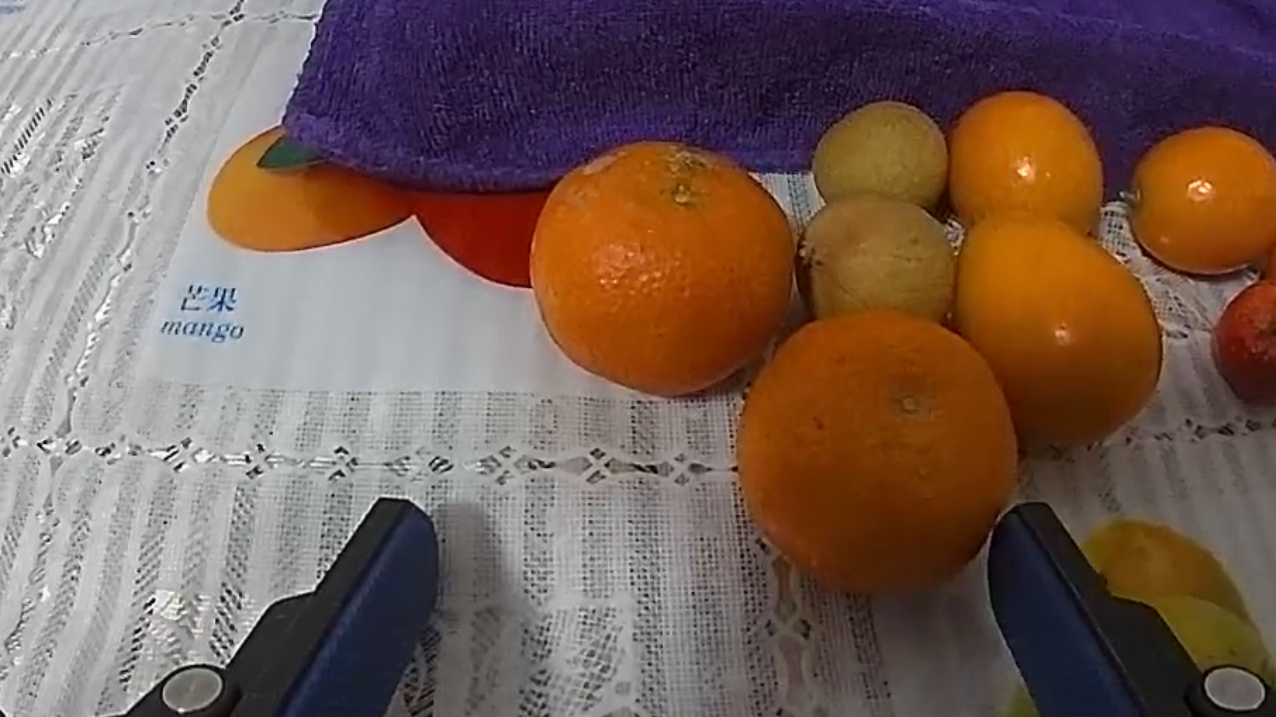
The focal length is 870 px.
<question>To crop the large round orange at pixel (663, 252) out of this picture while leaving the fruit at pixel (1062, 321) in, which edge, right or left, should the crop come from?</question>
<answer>Left</answer>
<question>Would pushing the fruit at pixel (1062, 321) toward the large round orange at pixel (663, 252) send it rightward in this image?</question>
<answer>No</answer>
